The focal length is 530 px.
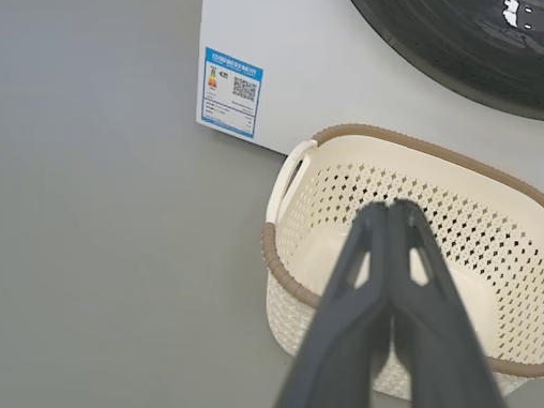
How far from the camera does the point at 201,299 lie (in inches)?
21.47

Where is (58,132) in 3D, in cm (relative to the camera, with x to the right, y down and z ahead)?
(-23.2, -8.3, 64.6)

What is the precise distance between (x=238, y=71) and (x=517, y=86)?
0.295 metres

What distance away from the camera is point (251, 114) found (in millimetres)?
615

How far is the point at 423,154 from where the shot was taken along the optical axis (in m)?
0.531

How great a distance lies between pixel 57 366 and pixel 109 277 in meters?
0.085

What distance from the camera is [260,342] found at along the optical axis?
52.6cm

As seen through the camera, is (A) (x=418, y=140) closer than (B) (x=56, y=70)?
Yes

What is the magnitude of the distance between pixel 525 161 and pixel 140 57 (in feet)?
1.704

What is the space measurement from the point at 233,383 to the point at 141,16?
54.7 centimetres

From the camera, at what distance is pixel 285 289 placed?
1.329 ft

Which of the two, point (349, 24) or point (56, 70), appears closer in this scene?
point (349, 24)

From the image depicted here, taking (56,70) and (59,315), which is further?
(56,70)

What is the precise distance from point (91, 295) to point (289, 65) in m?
0.278

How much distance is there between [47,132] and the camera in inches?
25.36

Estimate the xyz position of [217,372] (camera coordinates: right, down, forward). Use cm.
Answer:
(-4.3, 14.3, 50.5)

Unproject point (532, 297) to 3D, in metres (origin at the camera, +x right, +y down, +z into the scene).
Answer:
(0.253, 0.096, 0.498)

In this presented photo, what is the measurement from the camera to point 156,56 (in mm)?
752

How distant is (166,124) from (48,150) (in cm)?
12.4

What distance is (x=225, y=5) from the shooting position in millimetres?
522

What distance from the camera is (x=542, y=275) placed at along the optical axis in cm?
49.0
